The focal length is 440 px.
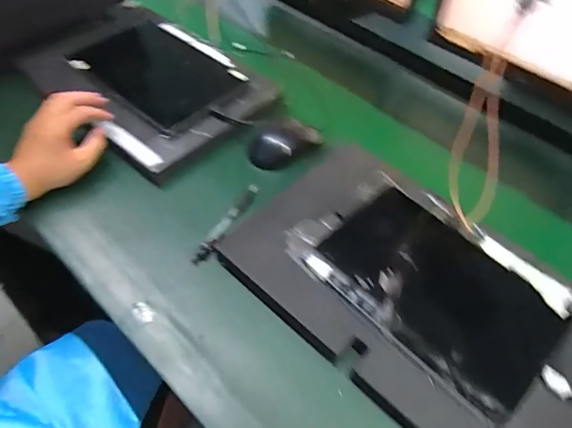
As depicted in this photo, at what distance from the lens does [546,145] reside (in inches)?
32.19

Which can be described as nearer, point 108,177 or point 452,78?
point 108,177

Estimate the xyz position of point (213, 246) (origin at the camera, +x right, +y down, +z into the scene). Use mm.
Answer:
(-86, 38, 525)

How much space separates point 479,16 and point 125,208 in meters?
0.632

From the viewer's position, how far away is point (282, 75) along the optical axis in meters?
0.759

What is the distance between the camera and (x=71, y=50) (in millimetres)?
686

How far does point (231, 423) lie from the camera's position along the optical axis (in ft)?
1.399

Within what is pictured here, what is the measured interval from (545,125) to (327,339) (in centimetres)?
60.9

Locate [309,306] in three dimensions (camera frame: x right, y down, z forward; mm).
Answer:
(26, 100, 480)

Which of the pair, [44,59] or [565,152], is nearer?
[44,59]

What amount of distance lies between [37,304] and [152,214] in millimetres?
602

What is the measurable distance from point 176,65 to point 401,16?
17.67 inches

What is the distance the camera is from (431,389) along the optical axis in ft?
1.405

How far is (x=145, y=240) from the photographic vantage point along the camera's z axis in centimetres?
52.7

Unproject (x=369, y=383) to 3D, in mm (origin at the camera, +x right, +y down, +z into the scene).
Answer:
(83, 169, 443)

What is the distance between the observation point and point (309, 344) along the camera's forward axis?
464mm

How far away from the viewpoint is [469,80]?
81.4 cm

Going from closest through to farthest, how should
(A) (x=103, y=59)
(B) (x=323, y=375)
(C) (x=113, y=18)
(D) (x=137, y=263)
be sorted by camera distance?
(B) (x=323, y=375)
(D) (x=137, y=263)
(A) (x=103, y=59)
(C) (x=113, y=18)

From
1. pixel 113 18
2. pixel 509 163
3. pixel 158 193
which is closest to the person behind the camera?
pixel 158 193

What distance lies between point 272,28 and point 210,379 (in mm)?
775

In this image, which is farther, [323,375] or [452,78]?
[452,78]

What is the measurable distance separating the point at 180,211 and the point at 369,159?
258mm

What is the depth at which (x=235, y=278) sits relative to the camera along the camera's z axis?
1.650 feet
